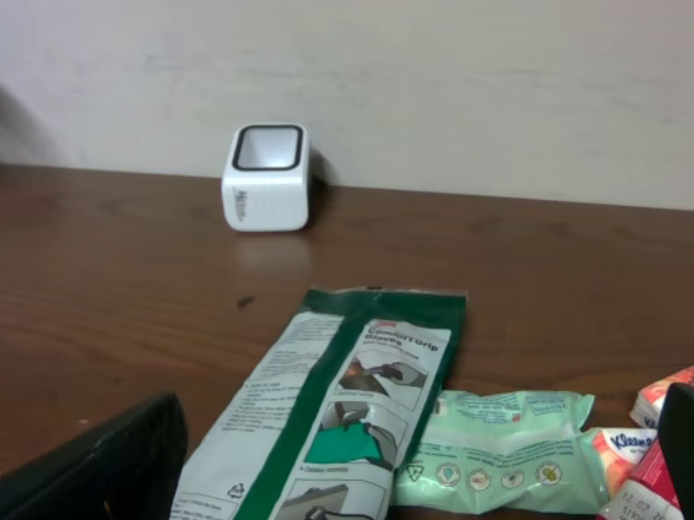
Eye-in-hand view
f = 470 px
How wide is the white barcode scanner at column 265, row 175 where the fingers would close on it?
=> ~3.4 inches
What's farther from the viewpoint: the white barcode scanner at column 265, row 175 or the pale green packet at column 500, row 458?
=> The white barcode scanner
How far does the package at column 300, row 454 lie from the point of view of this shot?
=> ~9.8 inches
